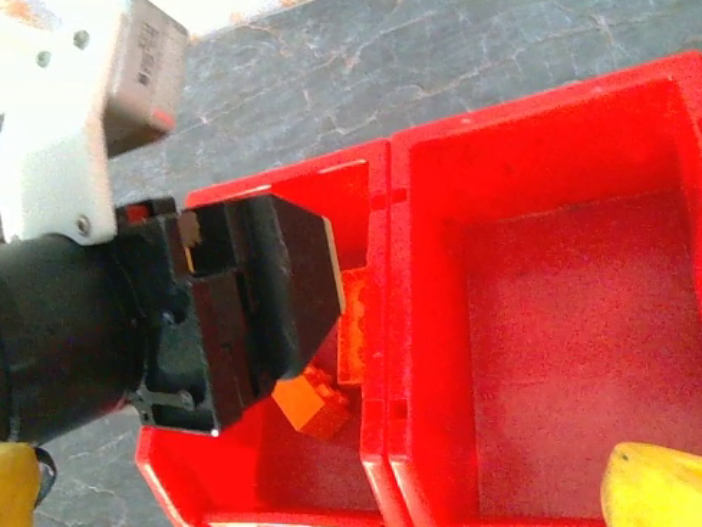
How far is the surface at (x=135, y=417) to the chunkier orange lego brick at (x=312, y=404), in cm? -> Around 15.6 cm
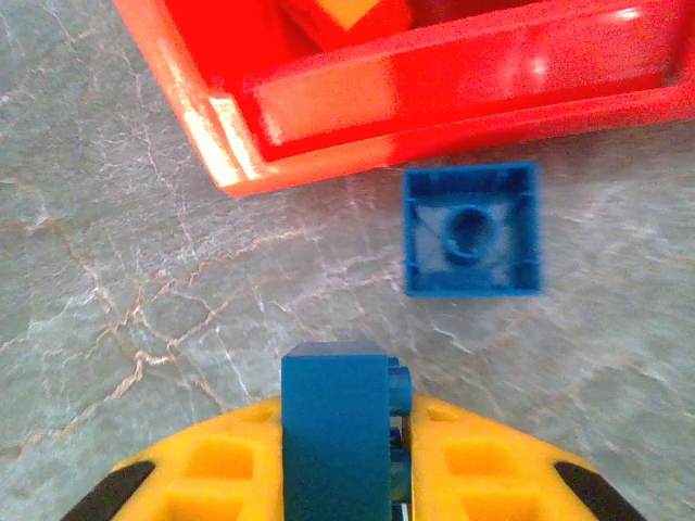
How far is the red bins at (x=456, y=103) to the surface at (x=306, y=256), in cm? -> Around 6.4 cm
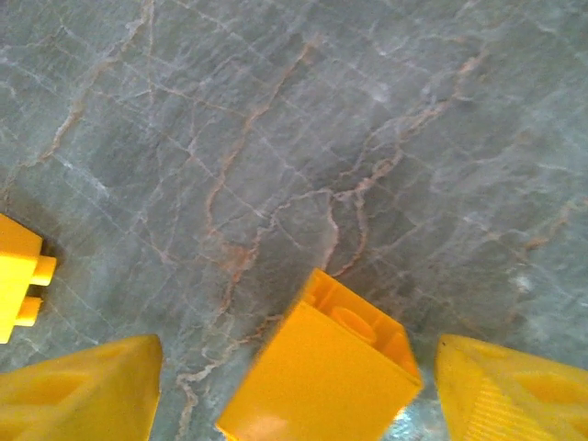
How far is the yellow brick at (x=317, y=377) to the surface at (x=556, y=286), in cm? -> Around 7.1 cm
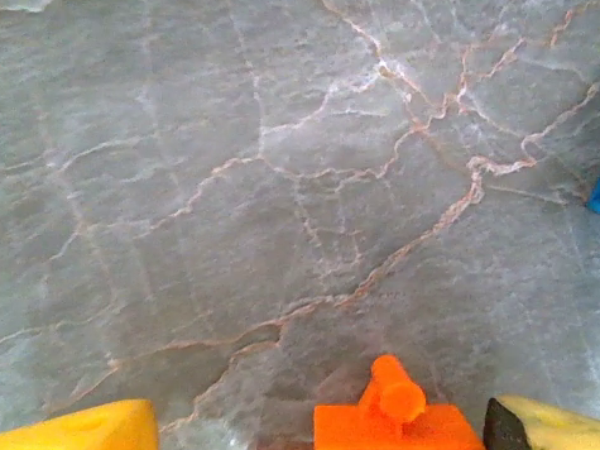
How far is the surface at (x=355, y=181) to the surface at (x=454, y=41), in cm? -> Around 3.6 cm
